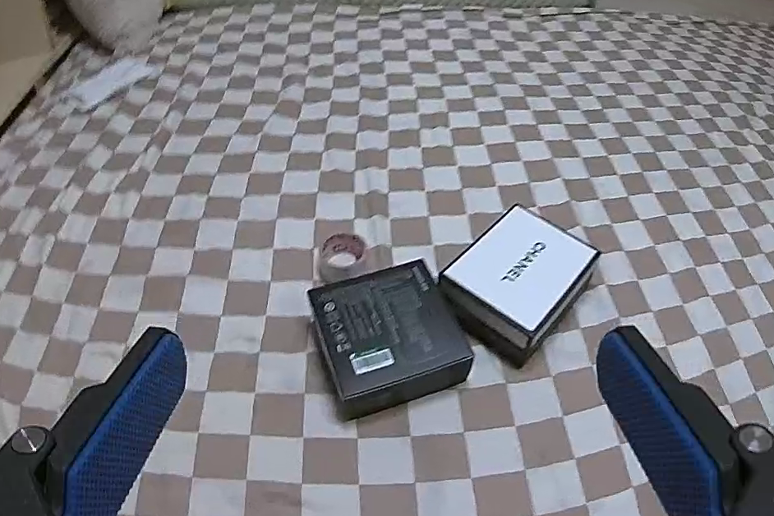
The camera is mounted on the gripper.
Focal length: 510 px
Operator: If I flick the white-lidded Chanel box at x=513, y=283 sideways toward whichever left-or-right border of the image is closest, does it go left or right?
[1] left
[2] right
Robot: 2
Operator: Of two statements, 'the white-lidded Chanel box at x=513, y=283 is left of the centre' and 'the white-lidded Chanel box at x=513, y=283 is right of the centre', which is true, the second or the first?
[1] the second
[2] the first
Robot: 1
